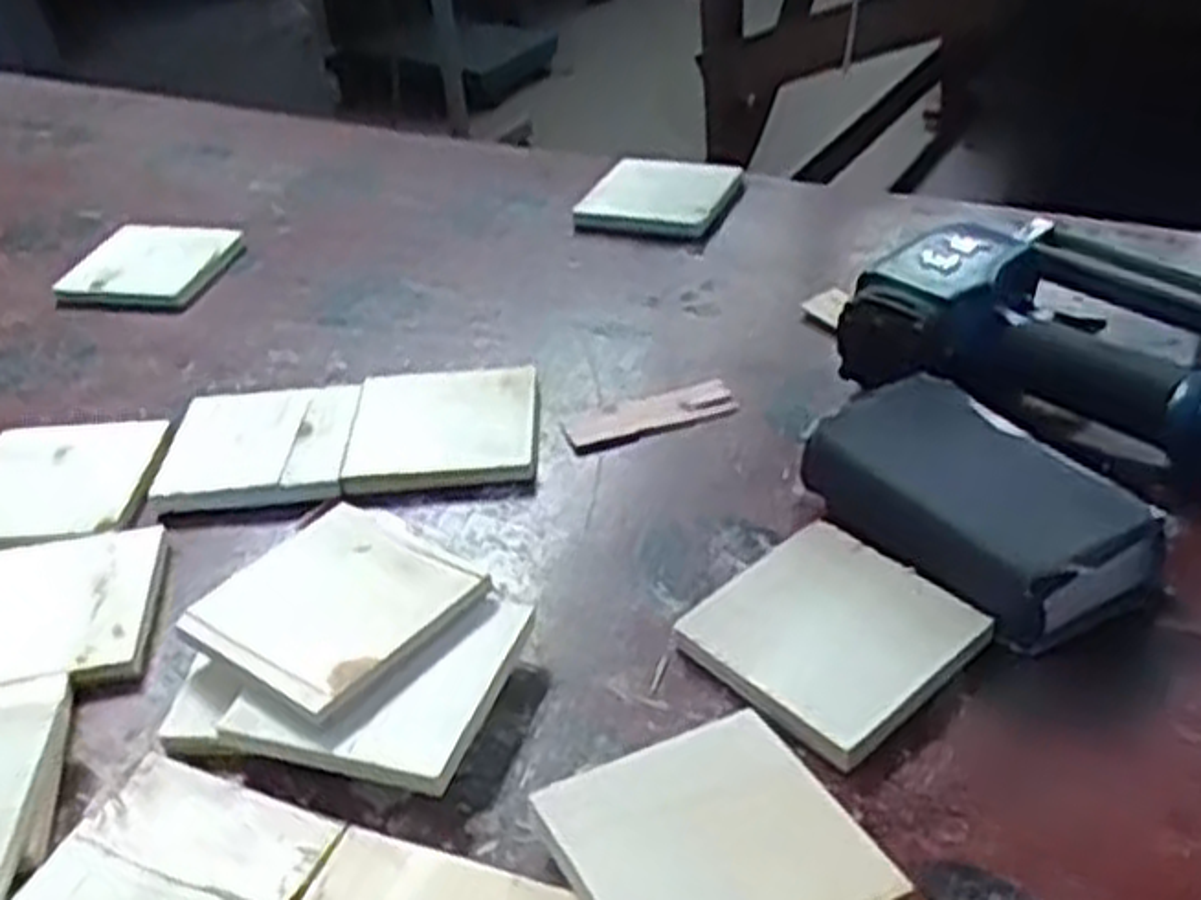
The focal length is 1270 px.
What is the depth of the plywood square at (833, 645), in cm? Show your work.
Edges: (744, 570), (922, 706)
Physical span ≈ 8.6 cm
Span in the image = √((922 - 744)² + (706 - 570)²) = 224 px
Depth = focal length · physical span / span in the image = 1270 · 8.6 / 224 = 48.8 cm
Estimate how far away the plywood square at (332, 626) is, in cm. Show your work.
Edges: (176, 626), (488, 579)
Physical span ≈ 12.4 cm
Span in the image = √((488 - 176)² + (626 - 579)²) = 316 px
Depth = focal length · physical span / span in the image = 1270 · 12.4 / 316 = 49.8 cm
